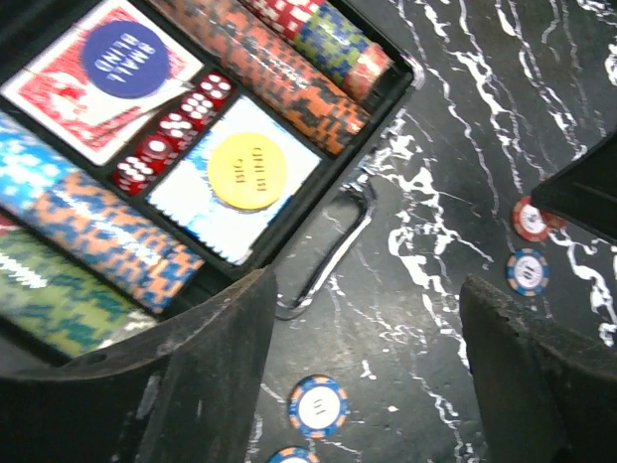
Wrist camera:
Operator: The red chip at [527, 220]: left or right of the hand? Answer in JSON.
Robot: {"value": "right"}
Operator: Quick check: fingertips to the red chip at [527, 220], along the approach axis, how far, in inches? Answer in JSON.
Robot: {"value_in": 6.2}
